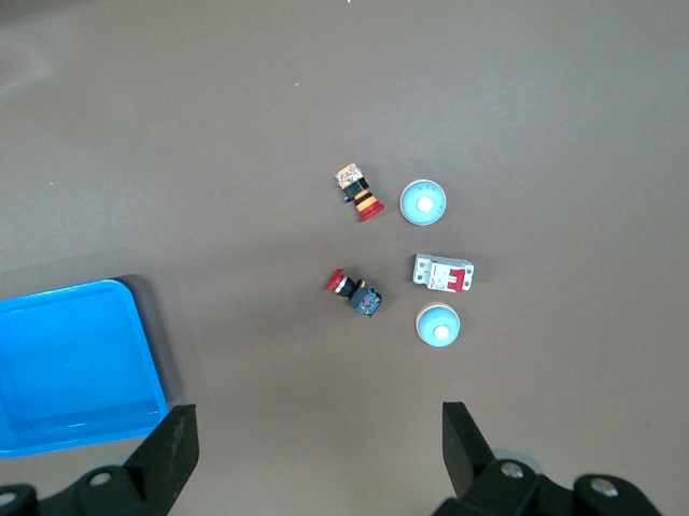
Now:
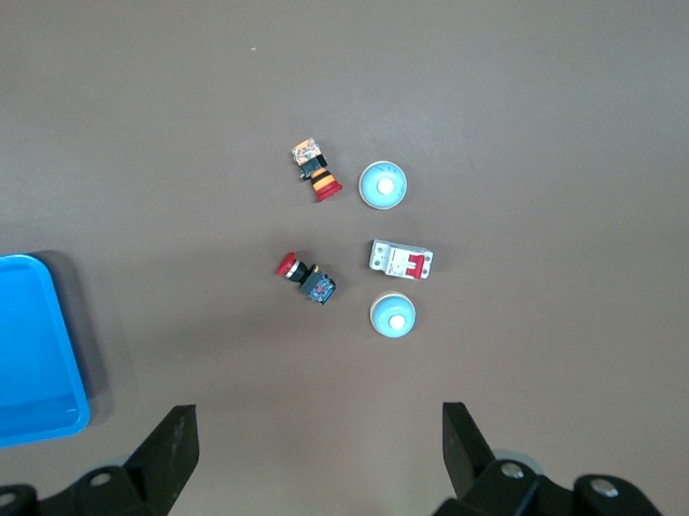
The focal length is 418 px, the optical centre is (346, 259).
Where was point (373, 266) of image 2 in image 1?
[416, 280]
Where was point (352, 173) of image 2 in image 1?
[393, 192]
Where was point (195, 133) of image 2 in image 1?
[248, 165]
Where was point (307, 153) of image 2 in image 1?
[349, 177]
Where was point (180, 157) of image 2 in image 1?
[236, 187]
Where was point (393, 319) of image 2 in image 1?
[438, 330]
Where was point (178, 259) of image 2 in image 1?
[238, 278]
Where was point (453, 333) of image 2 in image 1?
[499, 341]
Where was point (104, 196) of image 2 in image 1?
[173, 225]
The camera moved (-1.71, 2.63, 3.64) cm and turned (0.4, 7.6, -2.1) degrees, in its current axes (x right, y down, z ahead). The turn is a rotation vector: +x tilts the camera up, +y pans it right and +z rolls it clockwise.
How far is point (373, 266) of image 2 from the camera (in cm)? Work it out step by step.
In image 1: (416, 280)
Lens distortion: small
Corrected for the turn = (416, 280) rotated by (-0.4, -7.6, 2.1) degrees = (359, 284)
Disparity in y = 284 − 266 = 18 px
Pixels from centre = 284 − 259 = 25 px
Depth = (focal length × move down − pixels from centre × move ahead) ÷ disparity = (418 × 2.63 − 25 × 3.64) ÷ 18 = (1099.34 − 91) ÷ 18 = 1008.34 ÷ 18 = 56.0 cm
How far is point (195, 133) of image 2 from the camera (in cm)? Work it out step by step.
In image 1: (248, 165)
Lens distortion: small
Corrected for the turn = (248, 165) rotated by (-0.4, -7.6, 2.1) degrees = (191, 160)
Disparity in y = 160 − 133 = 27 px
Pixels from centre = 160 − 259 = -99 px
Depth = (focal length × move down − pixels from centre × move ahead) ÷ disparity = (418 × 2.63 − (-99) × 3.64) ÷ 27 = (1099.34 − (-360.36)) ÷ 27 = 1459.7 ÷ 27 = 54.1 cm
